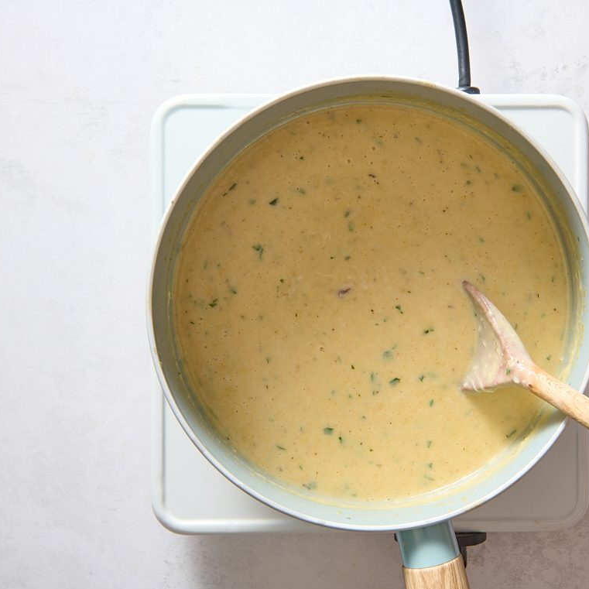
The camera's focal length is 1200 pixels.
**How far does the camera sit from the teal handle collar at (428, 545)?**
approximately 21.7 inches

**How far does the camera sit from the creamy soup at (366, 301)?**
approximately 23.4 inches

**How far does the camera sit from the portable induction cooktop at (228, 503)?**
approximately 23.8 inches

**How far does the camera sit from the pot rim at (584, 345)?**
approximately 22.3 inches

